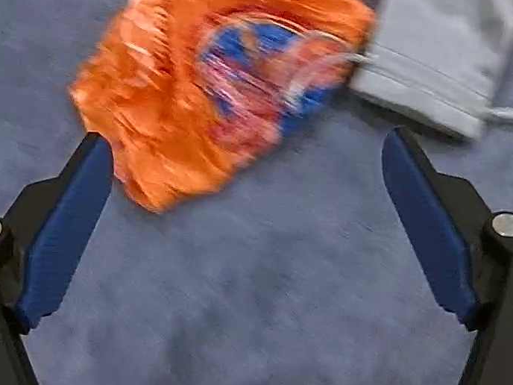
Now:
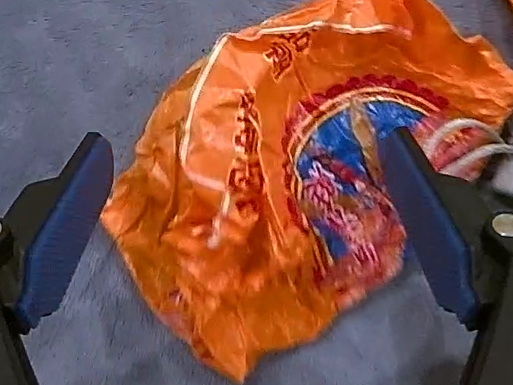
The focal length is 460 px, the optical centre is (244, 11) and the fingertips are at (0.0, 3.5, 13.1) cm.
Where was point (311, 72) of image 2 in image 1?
out of view
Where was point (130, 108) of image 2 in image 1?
[96, 28]
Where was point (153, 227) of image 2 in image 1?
[104, 91]
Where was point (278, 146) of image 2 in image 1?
[187, 38]
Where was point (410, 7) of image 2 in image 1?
out of view
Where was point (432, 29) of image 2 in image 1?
out of view
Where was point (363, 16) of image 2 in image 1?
out of view
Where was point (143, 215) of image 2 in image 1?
[99, 90]
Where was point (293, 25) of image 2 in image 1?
out of view
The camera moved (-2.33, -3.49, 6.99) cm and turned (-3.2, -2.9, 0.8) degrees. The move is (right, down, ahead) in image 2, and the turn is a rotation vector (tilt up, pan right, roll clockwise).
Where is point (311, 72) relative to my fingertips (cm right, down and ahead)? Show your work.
In image 1: out of view, so can't triangulate
Estimated depth ≈ 12.9 cm
Right of the camera = (x − centre x) × depth / focal length = (311 − 244) × 12.9 / 460 = 1.9 cm
Down from the camera = (y − centre y) × depth / focal length = (72 − 11) × 12.9 / 460 = 1.7 cm
Offset = (right, down, depth) − fingertips = (1.9, 1.7, 12.9) − (0.0, 3.5, 13.1) = (1.9, -1.8, -0.2) cm
Would the fingertips close on that exact spot? maybe
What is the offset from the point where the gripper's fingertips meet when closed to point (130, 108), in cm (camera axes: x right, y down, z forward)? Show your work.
In image 1: (96, 28)
Lens distortion: small
Without the rotation = (96, 28) rotated by (3.2, 2.9, -0.8) degrees = (121, 4)
Disparity in y = 4 − 108 = -104 px
Pixels from centre = 4 − 11 = -7 px
Depth = (focal length × move down − pixels from centre × move ahead) / disparity = (460 × (-3.49) − (-7) × 6.99) / (-104) = (-1605.4 − (-48.93)) / (-104) = -1556.47 / (-104) = 15.0 cm
Right of the camera ≈ -3.9 cm
Down from the camera ≈ 3.3 cm
Offset = (right, down, depth) − fingertips = (-3.9, 3.3, 15.0) − (0.0, 3.5, 13.1) = (-3.9, -0.2, 1.9) cm
Would the fingertips close on that exact spot? no
